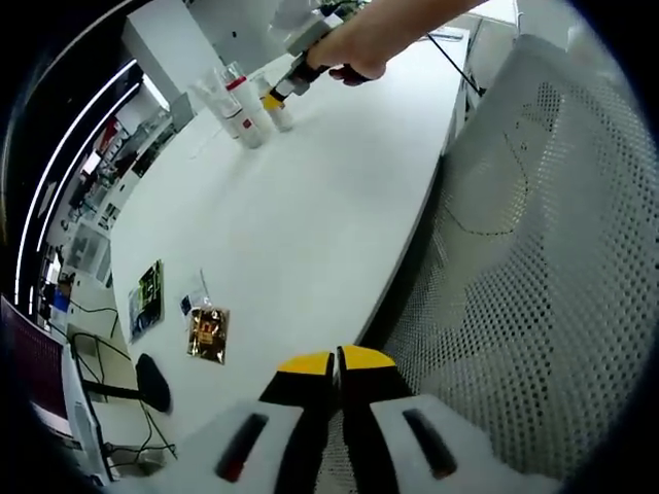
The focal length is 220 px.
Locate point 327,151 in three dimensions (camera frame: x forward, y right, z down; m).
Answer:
(0.285, -0.007, -0.135)

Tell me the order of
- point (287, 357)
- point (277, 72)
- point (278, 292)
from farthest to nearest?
1. point (277, 72)
2. point (278, 292)
3. point (287, 357)

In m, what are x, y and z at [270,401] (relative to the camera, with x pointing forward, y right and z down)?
(0.062, -0.023, 0.056)

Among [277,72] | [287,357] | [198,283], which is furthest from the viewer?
[277,72]

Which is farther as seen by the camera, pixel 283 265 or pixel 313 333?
pixel 283 265

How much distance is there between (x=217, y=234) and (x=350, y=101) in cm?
33.4

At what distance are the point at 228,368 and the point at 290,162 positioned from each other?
284 millimetres

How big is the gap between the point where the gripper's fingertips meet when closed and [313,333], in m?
0.06

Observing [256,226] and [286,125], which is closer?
[256,226]

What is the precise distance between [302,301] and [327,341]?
45mm

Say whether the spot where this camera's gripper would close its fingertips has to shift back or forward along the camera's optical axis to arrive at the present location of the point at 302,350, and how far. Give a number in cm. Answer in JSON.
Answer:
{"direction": "forward", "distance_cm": 5.2}

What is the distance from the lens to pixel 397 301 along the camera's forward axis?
18.9 centimetres

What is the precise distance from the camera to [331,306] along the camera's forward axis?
18.7cm

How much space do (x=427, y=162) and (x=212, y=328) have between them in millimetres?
318

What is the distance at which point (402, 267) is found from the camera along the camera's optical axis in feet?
0.63

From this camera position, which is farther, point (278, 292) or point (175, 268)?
point (175, 268)

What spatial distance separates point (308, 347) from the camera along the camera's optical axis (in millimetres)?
176

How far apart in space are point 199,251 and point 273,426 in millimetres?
296

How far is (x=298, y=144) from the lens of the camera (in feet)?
1.04

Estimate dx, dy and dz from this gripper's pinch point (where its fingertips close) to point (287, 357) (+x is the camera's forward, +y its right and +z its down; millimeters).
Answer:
(52, -38, 49)

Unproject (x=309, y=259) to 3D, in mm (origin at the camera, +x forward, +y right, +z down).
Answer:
(215, -23, 12)

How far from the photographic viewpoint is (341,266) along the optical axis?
0.661ft

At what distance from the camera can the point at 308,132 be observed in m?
0.33

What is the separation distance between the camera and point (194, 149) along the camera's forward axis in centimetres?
51.7

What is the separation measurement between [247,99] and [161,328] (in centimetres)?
41.9

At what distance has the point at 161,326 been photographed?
241 millimetres

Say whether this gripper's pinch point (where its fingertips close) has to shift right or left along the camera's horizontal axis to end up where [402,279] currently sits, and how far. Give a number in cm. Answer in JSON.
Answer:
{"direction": "right", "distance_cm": 6.6}
